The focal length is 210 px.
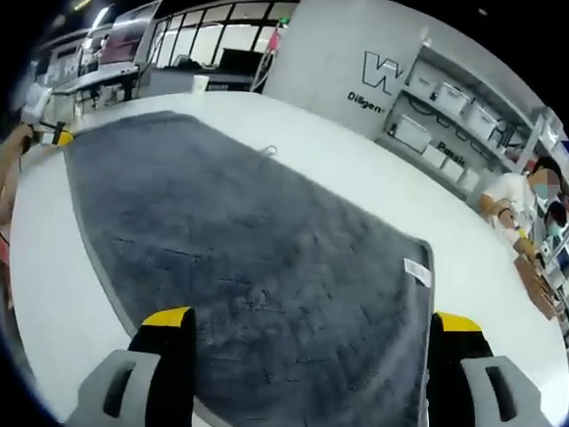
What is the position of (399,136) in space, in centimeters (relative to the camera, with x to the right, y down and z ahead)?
(119.0, -83.0, 184.9)

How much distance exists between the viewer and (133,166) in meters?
0.247

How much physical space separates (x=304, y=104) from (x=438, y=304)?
9.175ft

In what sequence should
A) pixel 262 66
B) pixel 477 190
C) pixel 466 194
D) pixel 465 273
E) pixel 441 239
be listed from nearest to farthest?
pixel 465 273 < pixel 441 239 < pixel 477 190 < pixel 466 194 < pixel 262 66

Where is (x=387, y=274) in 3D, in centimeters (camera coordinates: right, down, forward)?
(12.5, 7.5, 22.5)

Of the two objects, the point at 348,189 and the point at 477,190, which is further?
the point at 477,190

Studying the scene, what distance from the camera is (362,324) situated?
16.4cm

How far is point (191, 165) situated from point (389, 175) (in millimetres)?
527

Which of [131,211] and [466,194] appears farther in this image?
[466,194]

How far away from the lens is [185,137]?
0.359 meters

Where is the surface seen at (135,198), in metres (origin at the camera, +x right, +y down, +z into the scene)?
(-0.183, -0.020, 0.206)

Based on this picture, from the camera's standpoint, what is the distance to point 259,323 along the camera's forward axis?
0.477ft

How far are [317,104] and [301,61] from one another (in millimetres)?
666

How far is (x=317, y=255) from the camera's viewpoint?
0.222 metres

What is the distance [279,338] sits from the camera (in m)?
0.140

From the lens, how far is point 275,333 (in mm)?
143

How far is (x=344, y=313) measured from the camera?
0.171m

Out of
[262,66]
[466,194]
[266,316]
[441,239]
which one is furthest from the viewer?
[262,66]

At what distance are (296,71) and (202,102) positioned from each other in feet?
7.436

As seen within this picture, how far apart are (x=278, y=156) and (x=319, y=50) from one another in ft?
8.584

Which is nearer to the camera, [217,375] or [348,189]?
[217,375]

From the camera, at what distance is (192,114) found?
0.498 meters

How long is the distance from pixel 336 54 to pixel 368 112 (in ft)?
2.937
